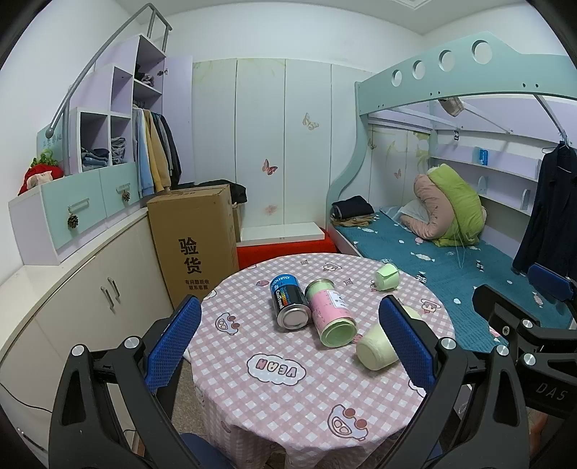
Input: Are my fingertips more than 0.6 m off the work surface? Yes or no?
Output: no
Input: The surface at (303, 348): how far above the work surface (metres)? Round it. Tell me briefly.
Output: It's 0.00 m up.
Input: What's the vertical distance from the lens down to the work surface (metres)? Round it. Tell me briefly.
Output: The camera is at 0.32 m.
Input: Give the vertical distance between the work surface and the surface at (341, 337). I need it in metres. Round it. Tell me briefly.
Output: It's 0.03 m up.
